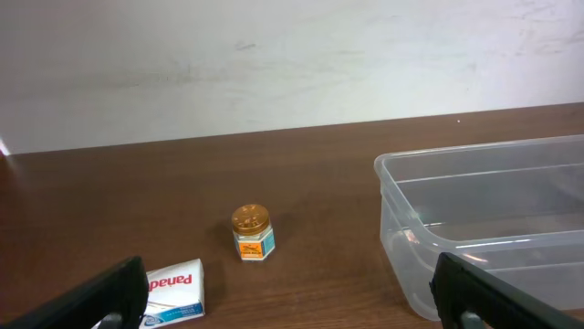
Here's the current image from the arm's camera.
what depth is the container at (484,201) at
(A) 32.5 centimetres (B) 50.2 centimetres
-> A
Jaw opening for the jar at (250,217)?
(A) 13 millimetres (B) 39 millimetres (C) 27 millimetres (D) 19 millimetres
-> B
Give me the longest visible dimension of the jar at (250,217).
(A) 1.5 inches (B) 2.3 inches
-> B
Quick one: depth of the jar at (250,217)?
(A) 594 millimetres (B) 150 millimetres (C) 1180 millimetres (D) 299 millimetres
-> D
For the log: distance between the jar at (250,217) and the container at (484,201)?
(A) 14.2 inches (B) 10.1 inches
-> B
